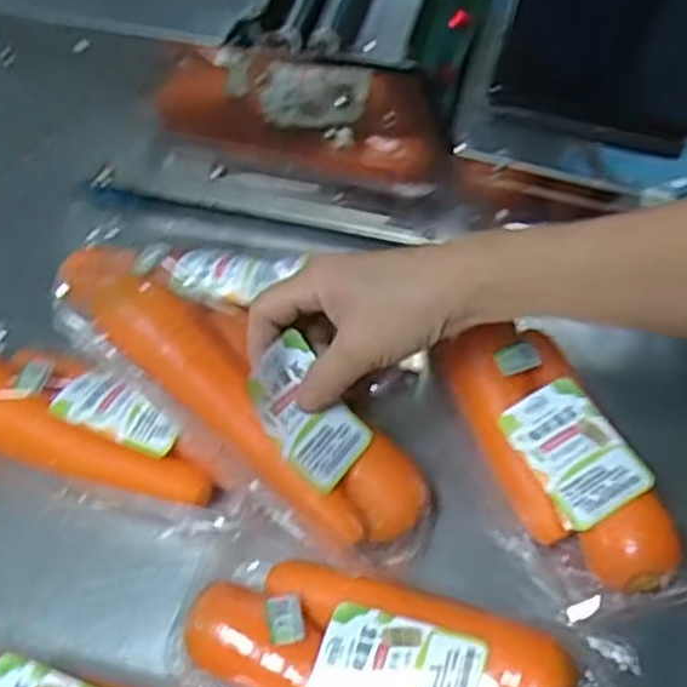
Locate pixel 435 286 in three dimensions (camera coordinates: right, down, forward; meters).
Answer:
(0.043, -0.027, 0.397)

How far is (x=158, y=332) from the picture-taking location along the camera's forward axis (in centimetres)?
44.7

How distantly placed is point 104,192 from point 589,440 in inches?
15.70

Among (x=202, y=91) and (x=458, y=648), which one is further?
(x=202, y=91)

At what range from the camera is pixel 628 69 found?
33.03 inches

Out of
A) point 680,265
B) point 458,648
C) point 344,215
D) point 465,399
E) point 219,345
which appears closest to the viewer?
point 680,265

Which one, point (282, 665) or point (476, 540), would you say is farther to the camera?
point (476, 540)

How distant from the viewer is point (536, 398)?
49.1 cm

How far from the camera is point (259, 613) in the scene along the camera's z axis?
0.449 m

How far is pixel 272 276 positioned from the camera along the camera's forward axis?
1.685 ft

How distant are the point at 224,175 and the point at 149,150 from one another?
8.8cm

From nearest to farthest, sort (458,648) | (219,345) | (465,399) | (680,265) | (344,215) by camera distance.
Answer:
(680,265) → (458,648) → (219,345) → (465,399) → (344,215)

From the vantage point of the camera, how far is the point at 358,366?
42.1cm

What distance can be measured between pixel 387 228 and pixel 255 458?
21.5cm

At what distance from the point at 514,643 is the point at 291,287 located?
8.29 inches

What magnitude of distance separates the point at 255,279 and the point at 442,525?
18.4 centimetres

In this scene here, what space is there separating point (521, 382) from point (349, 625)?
6.79 inches

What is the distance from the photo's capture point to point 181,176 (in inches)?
24.91

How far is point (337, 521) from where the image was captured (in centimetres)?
44.4

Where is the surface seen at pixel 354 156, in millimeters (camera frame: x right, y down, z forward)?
(8, -138, 623)

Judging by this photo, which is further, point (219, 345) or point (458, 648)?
point (219, 345)

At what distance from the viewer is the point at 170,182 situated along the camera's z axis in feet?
2.076

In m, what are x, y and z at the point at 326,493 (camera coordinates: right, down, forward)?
(-0.009, 0.078, 0.446)
